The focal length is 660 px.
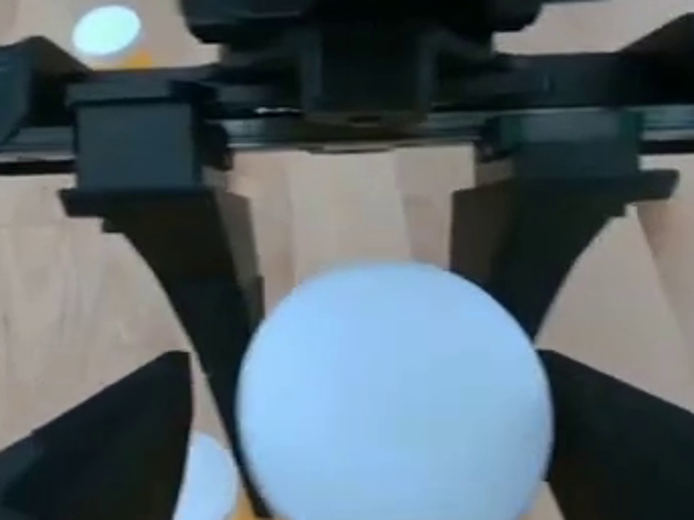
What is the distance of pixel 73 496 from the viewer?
6.3cm

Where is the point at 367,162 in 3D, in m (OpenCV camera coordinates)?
(0.008, -0.042, 0.285)

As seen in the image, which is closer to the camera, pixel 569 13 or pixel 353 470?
pixel 353 470

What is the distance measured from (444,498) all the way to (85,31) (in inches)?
8.90

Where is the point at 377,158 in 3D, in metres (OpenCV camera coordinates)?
(0.012, -0.044, 0.285)

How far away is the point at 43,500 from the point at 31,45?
0.083 m

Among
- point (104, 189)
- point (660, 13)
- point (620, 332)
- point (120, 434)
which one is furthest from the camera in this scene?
point (660, 13)

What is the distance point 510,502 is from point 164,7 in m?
0.317

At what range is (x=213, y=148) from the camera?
0.126 meters

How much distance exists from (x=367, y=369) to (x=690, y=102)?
0.076m

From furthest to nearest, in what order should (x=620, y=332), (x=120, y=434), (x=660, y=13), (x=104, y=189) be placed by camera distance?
1. (x=660, y=13)
2. (x=620, y=332)
3. (x=104, y=189)
4. (x=120, y=434)

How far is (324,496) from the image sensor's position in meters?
0.087

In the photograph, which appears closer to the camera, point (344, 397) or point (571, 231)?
point (344, 397)

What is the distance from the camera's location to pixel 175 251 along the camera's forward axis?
0.123 m

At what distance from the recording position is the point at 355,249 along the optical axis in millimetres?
264

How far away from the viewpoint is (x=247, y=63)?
0.394 feet

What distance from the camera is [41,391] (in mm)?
236

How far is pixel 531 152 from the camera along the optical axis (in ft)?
0.392

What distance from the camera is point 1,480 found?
62 millimetres

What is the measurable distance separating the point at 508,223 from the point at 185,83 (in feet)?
0.211

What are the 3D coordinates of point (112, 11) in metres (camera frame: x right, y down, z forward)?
(-0.091, -0.096, 0.247)

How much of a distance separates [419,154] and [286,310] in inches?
7.76

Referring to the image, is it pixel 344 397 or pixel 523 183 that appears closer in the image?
pixel 344 397
